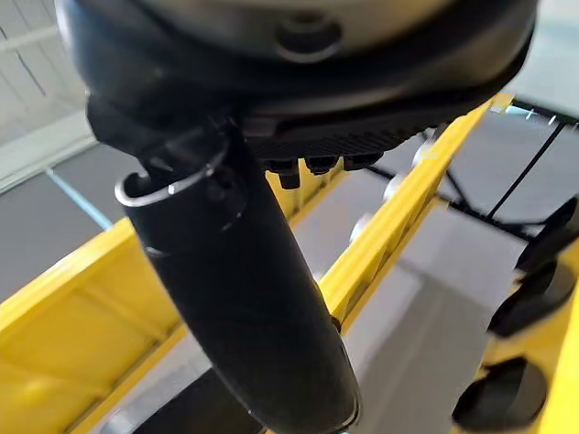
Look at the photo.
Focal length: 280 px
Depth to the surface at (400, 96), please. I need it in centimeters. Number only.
5.3
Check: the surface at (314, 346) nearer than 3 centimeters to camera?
no
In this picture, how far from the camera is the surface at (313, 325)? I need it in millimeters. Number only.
70
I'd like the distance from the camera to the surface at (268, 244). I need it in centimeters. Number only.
6.1
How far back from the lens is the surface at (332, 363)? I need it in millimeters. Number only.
77
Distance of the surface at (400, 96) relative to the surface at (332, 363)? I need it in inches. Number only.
2.8
